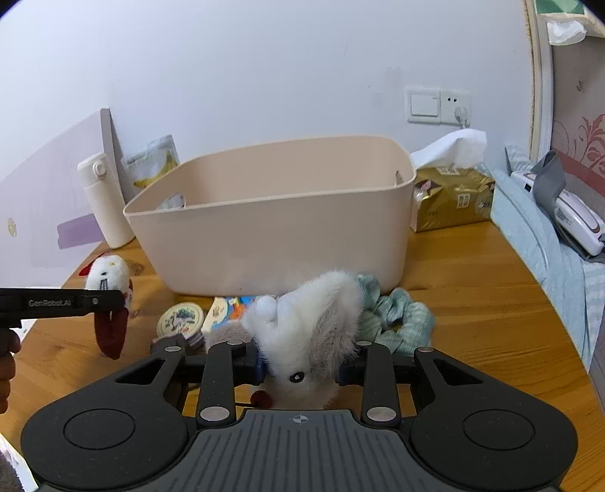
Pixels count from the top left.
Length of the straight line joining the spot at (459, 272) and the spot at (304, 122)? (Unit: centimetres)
51.0
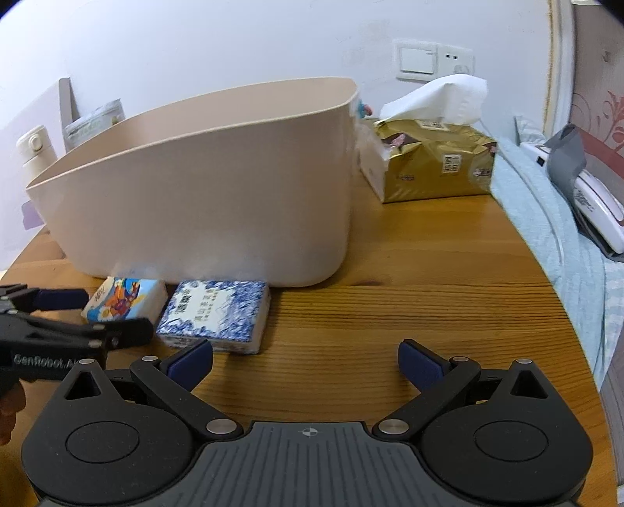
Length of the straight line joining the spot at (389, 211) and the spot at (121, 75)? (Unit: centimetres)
68.7
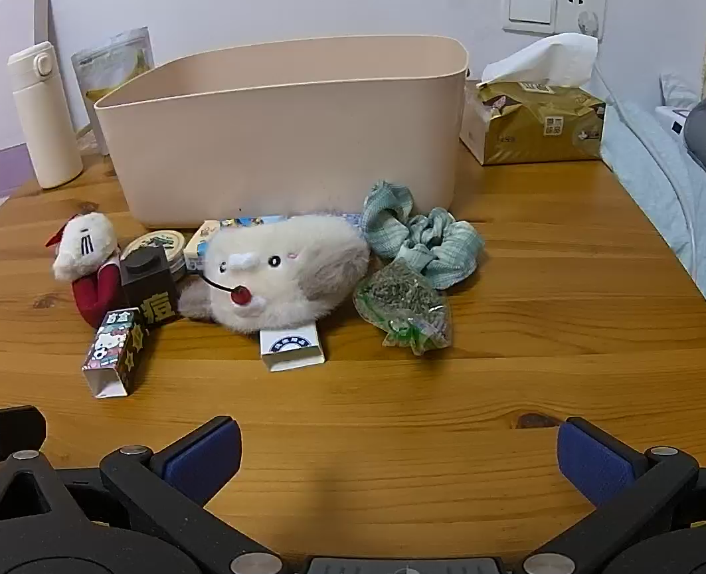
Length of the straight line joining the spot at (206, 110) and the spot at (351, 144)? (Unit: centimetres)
10.4
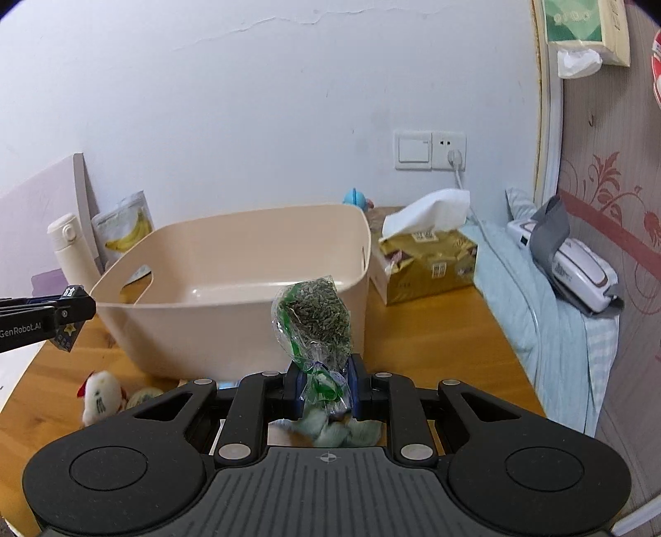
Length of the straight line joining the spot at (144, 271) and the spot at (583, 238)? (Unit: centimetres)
94.5
